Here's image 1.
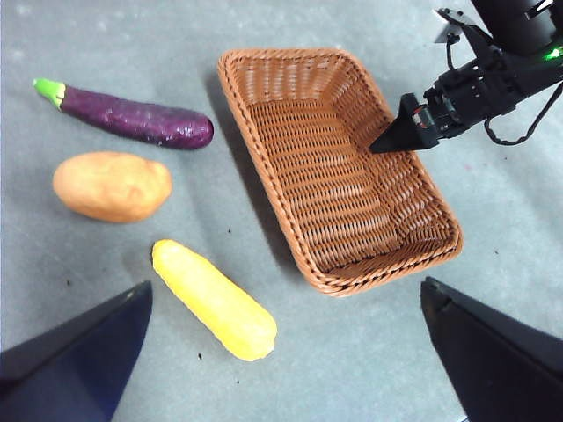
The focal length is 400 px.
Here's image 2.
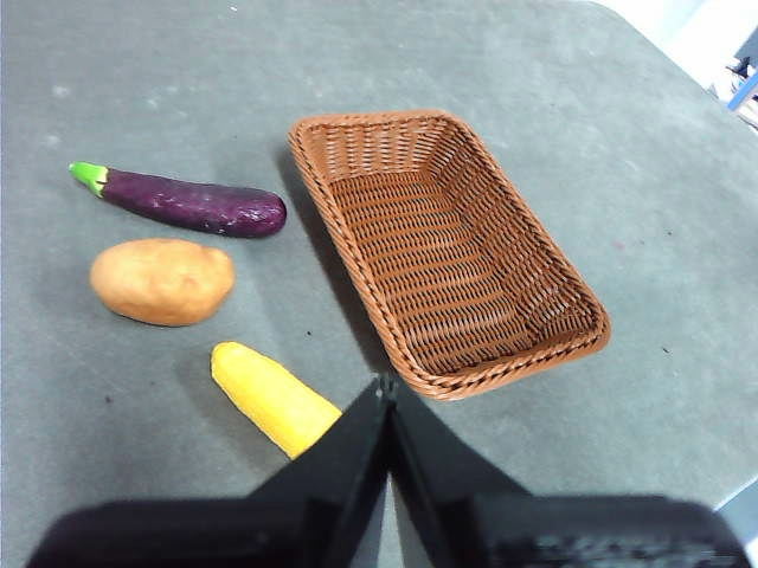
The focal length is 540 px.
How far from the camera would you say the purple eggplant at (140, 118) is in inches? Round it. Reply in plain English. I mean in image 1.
Roughly 16 inches from the viewpoint.
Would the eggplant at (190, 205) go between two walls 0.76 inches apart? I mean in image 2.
nope
